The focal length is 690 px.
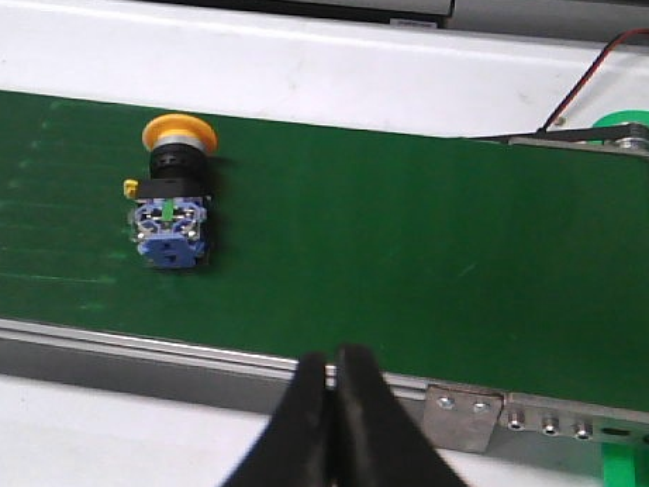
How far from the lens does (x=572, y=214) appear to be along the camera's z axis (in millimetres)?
356

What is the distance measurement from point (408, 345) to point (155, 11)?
1.271ft

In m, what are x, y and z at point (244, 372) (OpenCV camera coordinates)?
(-0.037, 0.059, 0.321)

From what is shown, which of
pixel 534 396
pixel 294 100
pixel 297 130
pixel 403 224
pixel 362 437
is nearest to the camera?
pixel 362 437

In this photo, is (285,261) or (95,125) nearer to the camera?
(285,261)

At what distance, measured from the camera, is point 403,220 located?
1.171 ft

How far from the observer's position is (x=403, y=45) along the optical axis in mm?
537

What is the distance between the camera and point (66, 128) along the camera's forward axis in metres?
0.40

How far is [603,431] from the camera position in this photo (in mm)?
305

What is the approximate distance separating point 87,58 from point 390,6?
242mm

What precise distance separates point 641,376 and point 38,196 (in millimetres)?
307

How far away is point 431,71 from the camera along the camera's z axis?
52.1 cm

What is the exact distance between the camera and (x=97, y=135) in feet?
1.29

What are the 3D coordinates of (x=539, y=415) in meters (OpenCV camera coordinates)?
(0.093, 0.074, 0.303)

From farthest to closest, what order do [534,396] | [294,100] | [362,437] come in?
[294,100] → [534,396] → [362,437]

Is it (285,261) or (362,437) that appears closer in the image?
(362,437)

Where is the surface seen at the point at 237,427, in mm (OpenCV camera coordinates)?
(-46, 96, 370)

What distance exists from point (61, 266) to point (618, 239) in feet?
0.91

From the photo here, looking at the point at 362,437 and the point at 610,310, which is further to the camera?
the point at 610,310

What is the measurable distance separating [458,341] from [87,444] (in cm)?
19.7

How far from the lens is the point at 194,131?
0.36 metres

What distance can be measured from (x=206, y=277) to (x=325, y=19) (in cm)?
30.8

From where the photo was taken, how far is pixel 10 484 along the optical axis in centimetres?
35.3
